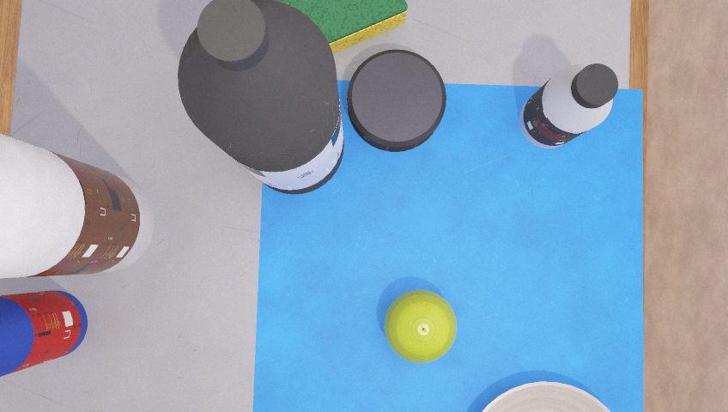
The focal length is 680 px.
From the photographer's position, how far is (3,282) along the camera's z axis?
59.9 centimetres

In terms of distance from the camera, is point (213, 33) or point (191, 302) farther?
point (191, 302)

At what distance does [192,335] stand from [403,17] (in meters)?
0.334

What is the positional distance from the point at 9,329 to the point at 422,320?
0.990 feet

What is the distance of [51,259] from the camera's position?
0.433 m

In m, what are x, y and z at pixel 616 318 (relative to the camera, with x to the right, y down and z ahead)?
(0.223, 0.099, 0.602)

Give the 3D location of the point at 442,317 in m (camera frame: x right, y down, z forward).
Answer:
(0.063, 0.089, 0.550)

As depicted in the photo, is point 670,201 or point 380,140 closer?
point 380,140

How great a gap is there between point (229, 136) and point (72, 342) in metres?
0.309

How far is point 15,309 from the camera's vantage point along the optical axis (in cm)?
48.7

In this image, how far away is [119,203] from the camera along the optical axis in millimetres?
520

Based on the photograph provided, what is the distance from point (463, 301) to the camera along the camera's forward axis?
60.2 centimetres

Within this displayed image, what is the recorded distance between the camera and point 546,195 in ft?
2.002

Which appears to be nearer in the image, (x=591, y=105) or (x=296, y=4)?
(x=591, y=105)

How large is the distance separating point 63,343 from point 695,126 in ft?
3.468

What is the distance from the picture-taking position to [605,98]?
48.8 centimetres

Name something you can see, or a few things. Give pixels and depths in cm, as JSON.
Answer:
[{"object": "bottle", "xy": [568, 105], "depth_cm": 51.0}, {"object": "can", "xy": [396, 100], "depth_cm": 58.0}]

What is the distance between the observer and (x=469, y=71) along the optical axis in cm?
61.9
